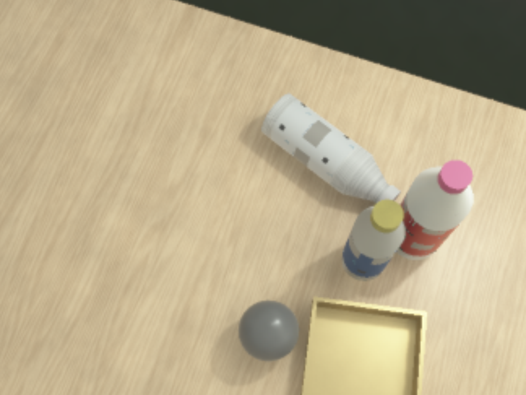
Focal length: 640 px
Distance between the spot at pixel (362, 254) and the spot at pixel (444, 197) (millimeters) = 101
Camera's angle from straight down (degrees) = 22
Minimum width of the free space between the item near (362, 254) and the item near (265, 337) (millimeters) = 86
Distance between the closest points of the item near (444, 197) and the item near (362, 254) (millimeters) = 11
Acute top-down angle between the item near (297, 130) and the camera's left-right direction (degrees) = 40
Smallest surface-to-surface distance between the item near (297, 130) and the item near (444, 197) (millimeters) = 10
